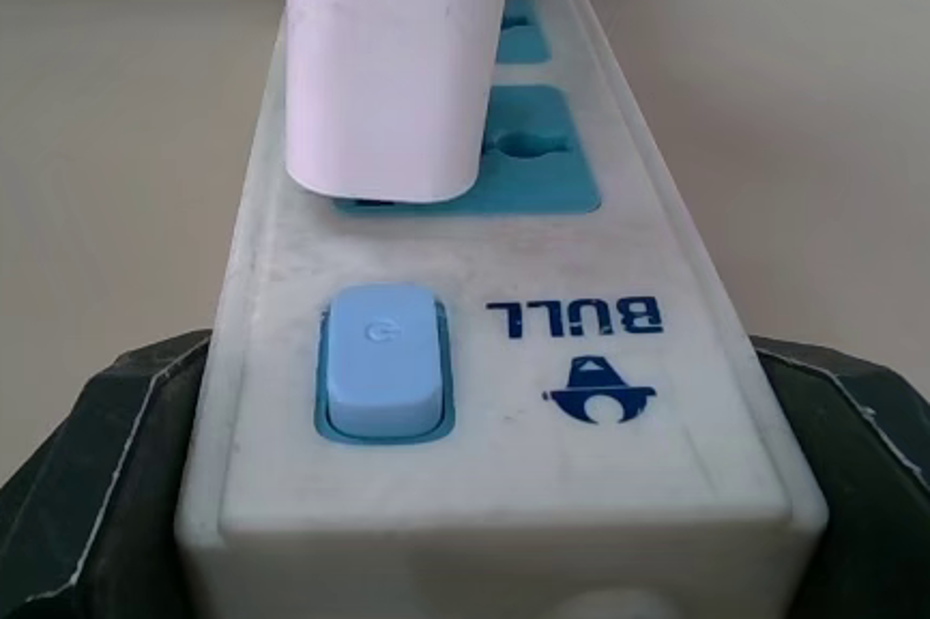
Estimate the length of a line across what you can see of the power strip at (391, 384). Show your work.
True size ≈ 5.6 cm
Edges: (192, 441), (725, 291)
Size in the image = √((725 - 192)² + (441 - 291)²) = 554 px
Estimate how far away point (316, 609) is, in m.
0.074
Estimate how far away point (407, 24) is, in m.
0.084
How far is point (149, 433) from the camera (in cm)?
7.0
